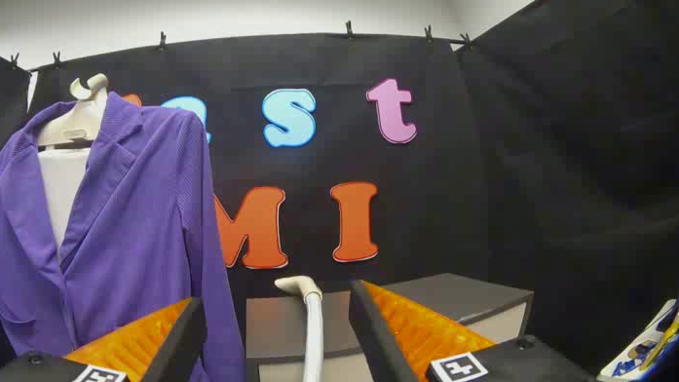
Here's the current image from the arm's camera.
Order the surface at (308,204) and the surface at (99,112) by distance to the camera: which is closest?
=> surface at (99,112)
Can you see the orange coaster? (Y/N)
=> N
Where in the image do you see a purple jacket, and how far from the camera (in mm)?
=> (128,248), 354mm
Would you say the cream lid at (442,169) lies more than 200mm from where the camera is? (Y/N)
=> Cream lid not found
